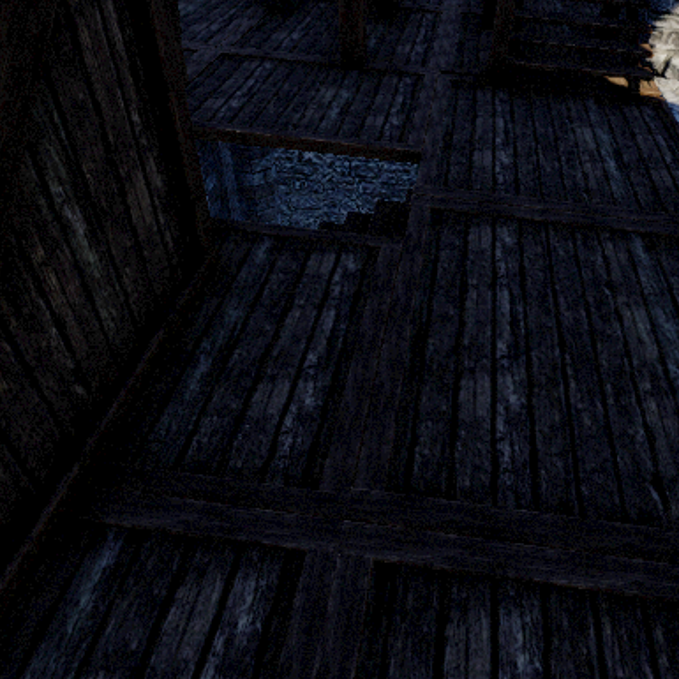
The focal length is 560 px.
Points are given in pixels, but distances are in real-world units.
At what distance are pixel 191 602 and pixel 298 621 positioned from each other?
49 centimetres

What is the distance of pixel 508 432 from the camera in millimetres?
3250

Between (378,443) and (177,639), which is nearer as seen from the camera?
(177,639)

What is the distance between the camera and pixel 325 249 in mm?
4438

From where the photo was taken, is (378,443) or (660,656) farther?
(378,443)

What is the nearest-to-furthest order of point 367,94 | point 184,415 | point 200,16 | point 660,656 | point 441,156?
point 660,656 < point 184,415 < point 441,156 < point 367,94 < point 200,16

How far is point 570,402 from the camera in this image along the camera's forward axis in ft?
11.1

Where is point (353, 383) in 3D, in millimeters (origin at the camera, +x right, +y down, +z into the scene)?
(107, 243, 3500)

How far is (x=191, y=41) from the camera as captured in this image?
25.0 ft

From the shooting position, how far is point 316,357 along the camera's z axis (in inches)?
145

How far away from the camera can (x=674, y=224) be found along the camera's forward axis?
4515mm

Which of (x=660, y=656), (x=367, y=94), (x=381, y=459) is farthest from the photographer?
(x=367, y=94)

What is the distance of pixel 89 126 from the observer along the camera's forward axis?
2.62 m

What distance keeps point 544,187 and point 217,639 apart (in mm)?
4302

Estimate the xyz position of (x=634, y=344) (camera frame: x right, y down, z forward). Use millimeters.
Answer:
(2019, 34, 3653)

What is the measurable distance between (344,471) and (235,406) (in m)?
0.78

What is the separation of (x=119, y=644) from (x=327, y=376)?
1.58m

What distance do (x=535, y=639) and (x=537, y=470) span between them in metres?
0.83

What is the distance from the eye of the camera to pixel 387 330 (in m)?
3.78

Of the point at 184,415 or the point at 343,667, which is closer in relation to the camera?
the point at 343,667

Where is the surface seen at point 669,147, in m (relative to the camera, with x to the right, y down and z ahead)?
(3.64, -2.11, 5.54)

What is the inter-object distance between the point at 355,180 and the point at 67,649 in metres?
15.3

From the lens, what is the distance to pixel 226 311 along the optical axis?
4.00 metres
